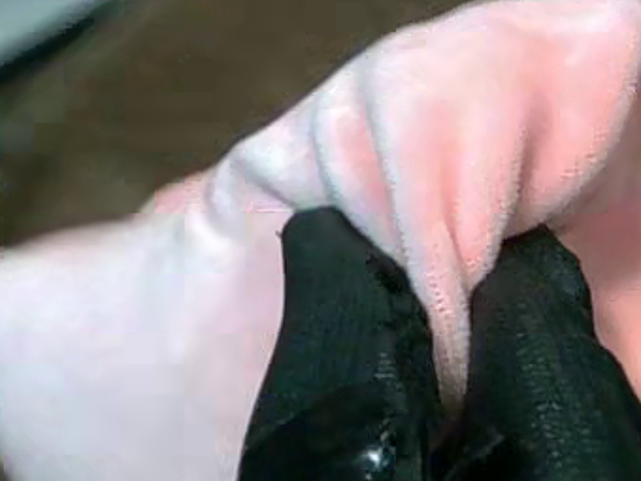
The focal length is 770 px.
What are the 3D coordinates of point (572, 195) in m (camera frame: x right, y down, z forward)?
(0.027, -0.005, 0.081)

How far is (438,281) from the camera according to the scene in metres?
0.073

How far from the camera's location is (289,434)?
0.064 meters

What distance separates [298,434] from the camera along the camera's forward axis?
2.50 inches

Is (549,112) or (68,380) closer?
(549,112)

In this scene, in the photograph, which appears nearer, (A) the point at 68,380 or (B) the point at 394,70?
(B) the point at 394,70

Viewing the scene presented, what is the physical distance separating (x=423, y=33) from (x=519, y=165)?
2.4 cm

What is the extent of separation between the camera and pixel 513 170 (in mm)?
78

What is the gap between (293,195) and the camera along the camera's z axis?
0.352ft

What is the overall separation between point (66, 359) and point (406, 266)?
111 millimetres

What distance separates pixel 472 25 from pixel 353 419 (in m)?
0.052

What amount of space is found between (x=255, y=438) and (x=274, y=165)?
5.4 centimetres

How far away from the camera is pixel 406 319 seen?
71 mm

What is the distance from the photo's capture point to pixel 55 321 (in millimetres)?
171

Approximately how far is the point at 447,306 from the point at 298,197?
3.8 cm

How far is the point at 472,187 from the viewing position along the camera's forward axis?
0.077 meters

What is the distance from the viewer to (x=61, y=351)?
6.60 inches

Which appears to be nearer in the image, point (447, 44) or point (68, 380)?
point (447, 44)

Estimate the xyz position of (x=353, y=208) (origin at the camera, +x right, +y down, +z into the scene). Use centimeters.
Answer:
(0.4, -0.4, 8.3)

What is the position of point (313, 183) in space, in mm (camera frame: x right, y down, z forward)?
(-1, -7, 98)
